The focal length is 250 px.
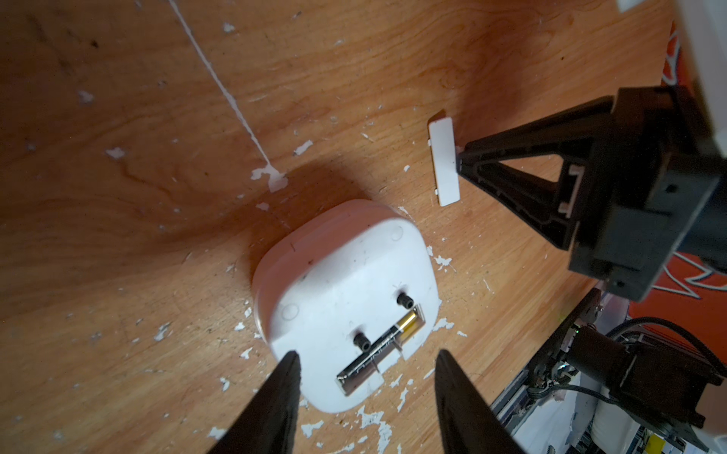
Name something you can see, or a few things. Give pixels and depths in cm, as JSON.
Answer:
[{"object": "battery", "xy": [381, 346], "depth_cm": 13.7}]

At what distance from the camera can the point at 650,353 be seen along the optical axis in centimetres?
34.7

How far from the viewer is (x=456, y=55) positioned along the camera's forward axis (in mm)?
164

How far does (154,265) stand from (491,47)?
0.760ft

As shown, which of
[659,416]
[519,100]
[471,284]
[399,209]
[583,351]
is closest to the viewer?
[399,209]

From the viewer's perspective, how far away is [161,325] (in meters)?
0.115

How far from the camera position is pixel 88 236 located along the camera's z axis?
9.5cm

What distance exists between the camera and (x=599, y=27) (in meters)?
0.244

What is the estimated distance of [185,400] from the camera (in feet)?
0.420

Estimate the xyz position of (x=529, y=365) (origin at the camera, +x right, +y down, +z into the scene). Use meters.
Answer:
(0.233, 0.197, 0.368)

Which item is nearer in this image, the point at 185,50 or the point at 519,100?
the point at 185,50

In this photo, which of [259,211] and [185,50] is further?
[259,211]

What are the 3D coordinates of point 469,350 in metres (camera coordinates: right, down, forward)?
(0.104, 0.126, 0.262)

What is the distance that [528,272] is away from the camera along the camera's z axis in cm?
29.0

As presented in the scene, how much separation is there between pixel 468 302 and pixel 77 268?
0.256m

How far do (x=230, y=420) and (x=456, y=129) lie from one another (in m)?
0.219

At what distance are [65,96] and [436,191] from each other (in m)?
0.180

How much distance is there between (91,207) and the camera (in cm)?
9.4
